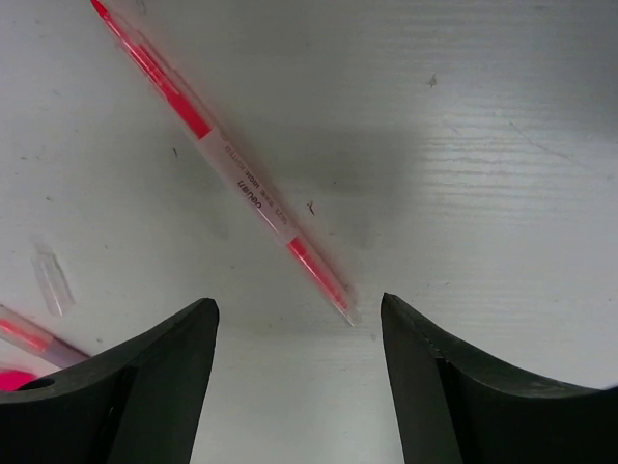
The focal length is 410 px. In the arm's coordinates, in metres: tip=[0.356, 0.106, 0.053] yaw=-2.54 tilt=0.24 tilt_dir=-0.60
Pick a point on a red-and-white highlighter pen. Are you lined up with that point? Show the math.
Red-and-white highlighter pen: pixel (220, 153)
Spot straight below the gripper: (305, 262)
Gap right in the image ≈ -0.028 m
Gap up in the image ≈ 0.048 m
Image right, in the arm's axes = (cos(yaw), sin(yaw)) = (cos(-2.54), sin(-2.54)) = (-0.824, -0.566)
Image up, in the arm's axes = (-sin(yaw), cos(yaw)) = (0.566, -0.824)
Move = gap right × image right + gap up × image up = -0.028 × (-0.824, -0.566) + 0.048 × (0.566, -0.824) = (0.050, -0.024) m
New position = tip + move = (0.356, 0.106) + (0.050, -0.024) = (0.406, 0.082) m
Distance to move = √(0.050² + (-0.024)²) = 0.055 m
Lined up (within 0.02 m)? 0.055 ≥ 0.02, so no
